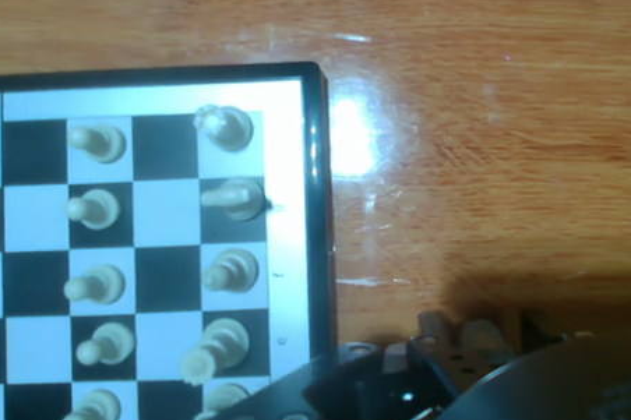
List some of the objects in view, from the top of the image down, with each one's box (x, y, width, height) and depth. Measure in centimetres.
1. white chess pawn: [194, 105, 60, 47], 20.3 cm
2. white chess pawn: [67, 124, 59, 39], 21.0 cm
3. white chess pawn: [201, 179, 64, 43], 19.2 cm
4. white chess pawn: [66, 190, 54, 40], 20.8 cm
5. white chess pawn: [202, 248, 56, 45], 21.1 cm
6. white chess pawn: [64, 265, 62, 39], 21.3 cm
7. white chess pawn: [180, 318, 70, 69], 20.7 cm
8. white chess pawn: [77, 322, 58, 44], 21.0 cm
9. white chess pawn: [204, 384, 46, 28], 21.3 cm

